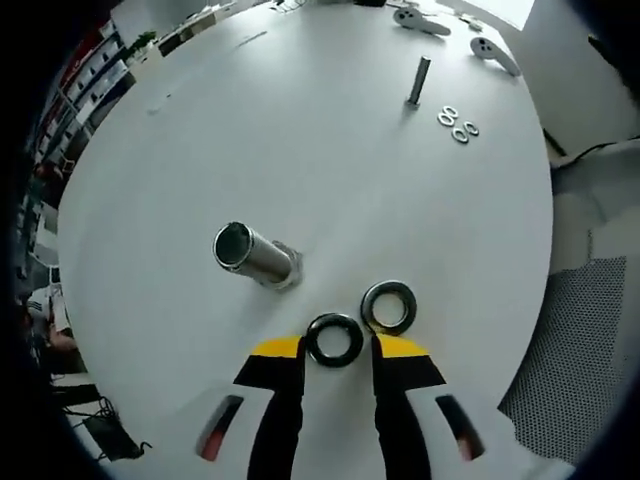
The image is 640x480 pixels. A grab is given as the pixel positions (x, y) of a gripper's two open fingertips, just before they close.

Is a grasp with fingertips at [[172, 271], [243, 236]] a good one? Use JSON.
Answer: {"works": false, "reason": "finger_hits_object"}

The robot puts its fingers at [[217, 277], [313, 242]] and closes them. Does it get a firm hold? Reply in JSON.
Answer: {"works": true}

